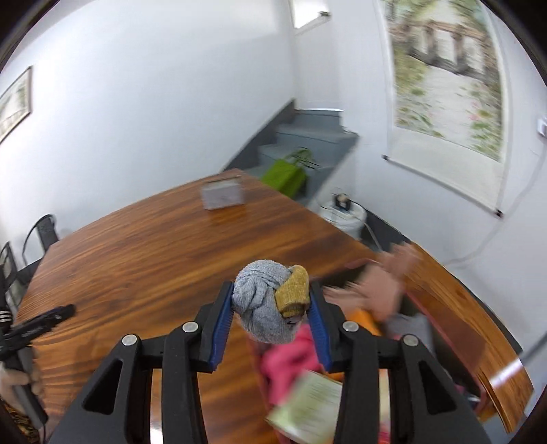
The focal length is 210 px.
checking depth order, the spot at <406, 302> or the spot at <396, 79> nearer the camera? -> the spot at <406, 302>
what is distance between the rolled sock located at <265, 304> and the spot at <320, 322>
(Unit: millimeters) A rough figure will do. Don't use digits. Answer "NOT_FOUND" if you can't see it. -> thirty-three millimetres
